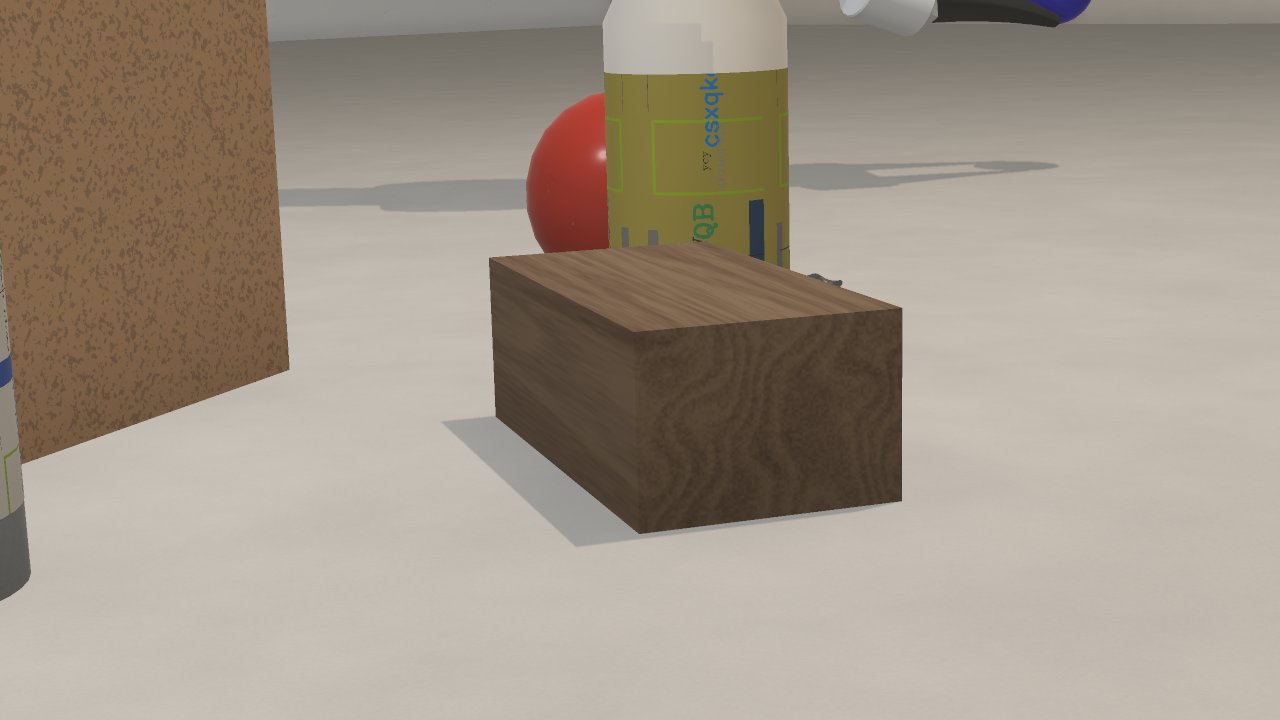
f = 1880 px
Prompt: the block at pixel (698, 382) vs pixel (483, 340), which is further away
Response: pixel (483, 340)

Prompt: Report the depth value at pixel (284, 57). No need to be exact.
Response: 3025 millimetres

Prompt: How much distance separates the camera from pixel (771, 95)? No need to be exact.
Response: 524 millimetres

Prompt: Which is nearer to us in this shot, pixel (789, 379) or pixel (584, 703)?
Response: pixel (584, 703)

Prompt: Tell me the distance from the camera to pixel (553, 426). No need to be exact.
Response: 431 millimetres

